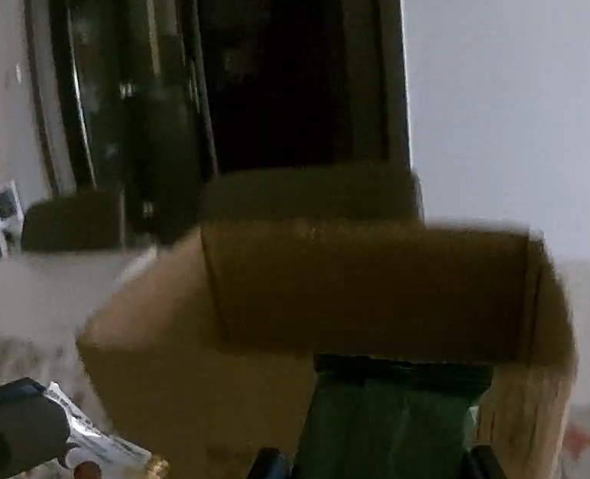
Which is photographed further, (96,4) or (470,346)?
(96,4)

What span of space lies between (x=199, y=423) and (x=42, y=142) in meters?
2.084

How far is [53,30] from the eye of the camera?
1764 millimetres

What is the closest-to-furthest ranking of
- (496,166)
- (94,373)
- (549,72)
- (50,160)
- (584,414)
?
(94,373) < (584,414) < (549,72) < (496,166) < (50,160)

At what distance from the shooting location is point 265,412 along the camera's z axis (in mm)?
187

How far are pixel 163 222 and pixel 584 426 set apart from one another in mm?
1850

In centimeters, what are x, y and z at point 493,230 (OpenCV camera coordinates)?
(11.9, -0.8, 26.8)

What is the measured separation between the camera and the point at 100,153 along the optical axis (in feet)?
6.392

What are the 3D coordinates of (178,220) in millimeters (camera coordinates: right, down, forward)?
(-480, -89, 1907)

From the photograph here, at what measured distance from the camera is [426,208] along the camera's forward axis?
1.380 meters

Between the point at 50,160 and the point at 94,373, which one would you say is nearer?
the point at 94,373

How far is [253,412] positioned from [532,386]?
0.373 feet

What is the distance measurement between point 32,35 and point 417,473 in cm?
224.6

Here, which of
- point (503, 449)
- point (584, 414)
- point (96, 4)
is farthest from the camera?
point (96, 4)

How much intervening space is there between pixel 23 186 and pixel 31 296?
1591 mm

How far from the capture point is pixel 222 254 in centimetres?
34.0

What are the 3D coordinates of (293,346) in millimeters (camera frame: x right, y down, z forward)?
(-1, 80, 349)

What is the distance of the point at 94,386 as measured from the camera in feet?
0.744

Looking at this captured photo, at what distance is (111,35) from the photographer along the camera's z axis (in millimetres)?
1715

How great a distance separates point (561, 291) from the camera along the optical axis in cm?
18.4

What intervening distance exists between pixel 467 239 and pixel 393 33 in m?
1.131

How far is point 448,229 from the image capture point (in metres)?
0.279
